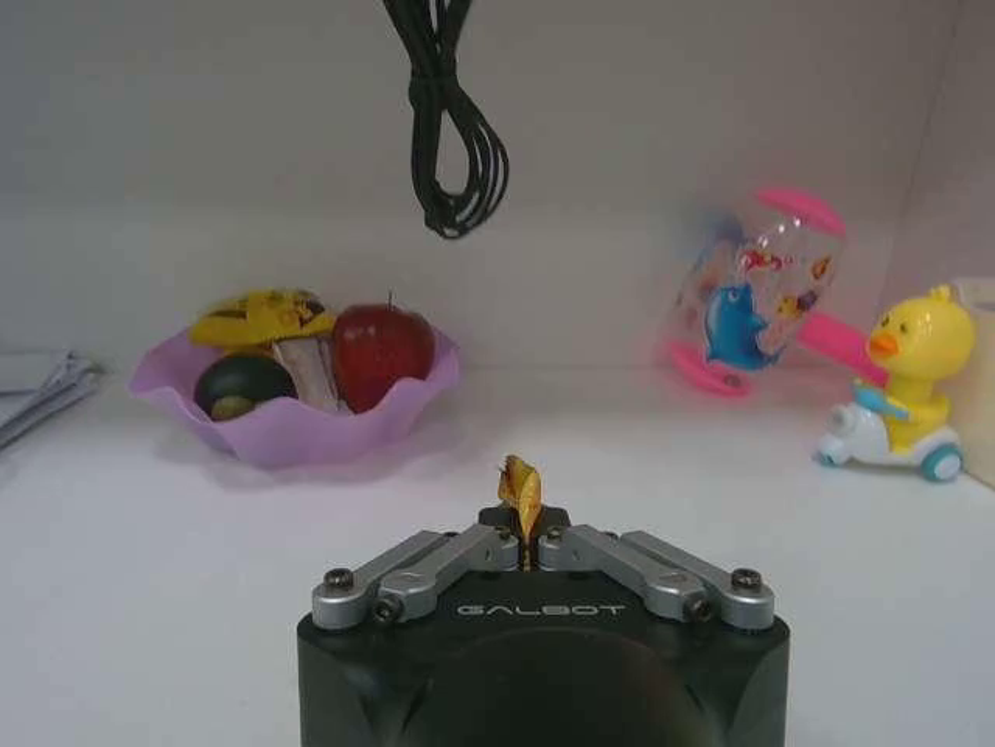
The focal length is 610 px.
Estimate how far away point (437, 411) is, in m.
0.470
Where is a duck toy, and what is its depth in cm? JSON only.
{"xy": [896, 427], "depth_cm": 39.6}
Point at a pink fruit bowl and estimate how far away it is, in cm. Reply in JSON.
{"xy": [285, 434], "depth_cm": 34.9}
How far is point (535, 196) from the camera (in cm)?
51.6
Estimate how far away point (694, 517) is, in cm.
35.3
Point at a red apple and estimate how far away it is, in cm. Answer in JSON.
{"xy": [381, 341], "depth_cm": 41.2}
